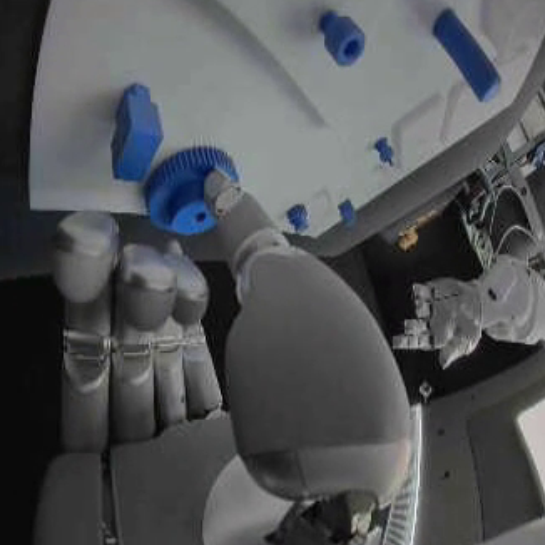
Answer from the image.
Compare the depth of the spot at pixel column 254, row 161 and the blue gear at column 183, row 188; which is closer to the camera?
The blue gear at column 183, row 188, it seems.
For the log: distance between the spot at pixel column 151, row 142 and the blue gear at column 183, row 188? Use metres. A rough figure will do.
Around 0.05 m.
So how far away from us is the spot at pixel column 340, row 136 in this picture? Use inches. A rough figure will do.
Depth: 6 in.
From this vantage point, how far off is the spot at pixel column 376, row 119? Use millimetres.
It's 157 mm away.
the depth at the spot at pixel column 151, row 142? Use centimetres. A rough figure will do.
I'd say 6 cm.
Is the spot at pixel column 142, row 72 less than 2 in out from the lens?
No
